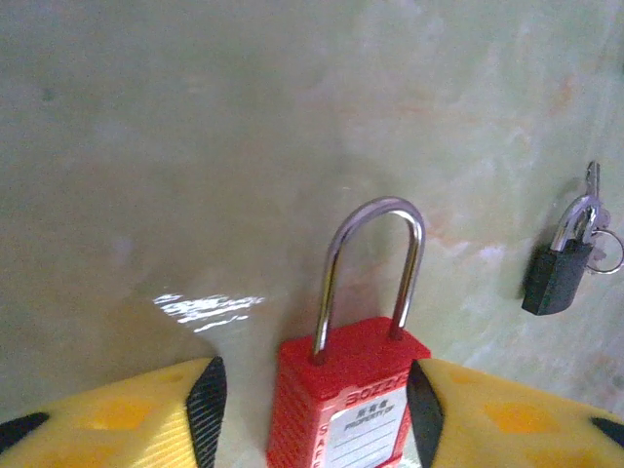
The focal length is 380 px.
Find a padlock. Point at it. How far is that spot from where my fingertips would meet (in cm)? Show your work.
Where the fingertips would meet: at (316, 353), depth ≈ 9.5 cm
Padlock: at (556, 273), depth ≈ 15.2 cm
Forward = object depth - fingertip depth = 15.2 - 9.5 = 5.7 cm
Right of the fingertips ≈ 9.7 cm
Down from the fingertips ≈ -1.4 cm
Distance = √(forward² + right² + down²) = √(5.7² + 9.7² + (-1.4)²) = 11.3 cm
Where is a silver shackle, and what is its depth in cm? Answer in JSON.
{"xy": [384, 205], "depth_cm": 9.2}
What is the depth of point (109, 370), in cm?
7.9
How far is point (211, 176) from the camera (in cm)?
7.5
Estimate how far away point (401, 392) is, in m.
0.103
